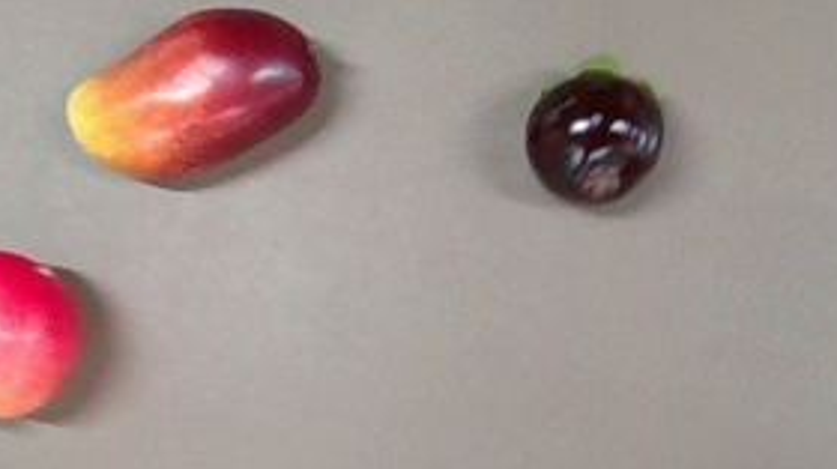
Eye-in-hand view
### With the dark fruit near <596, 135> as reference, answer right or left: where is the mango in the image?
left

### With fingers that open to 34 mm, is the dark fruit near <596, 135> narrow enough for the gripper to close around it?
nope

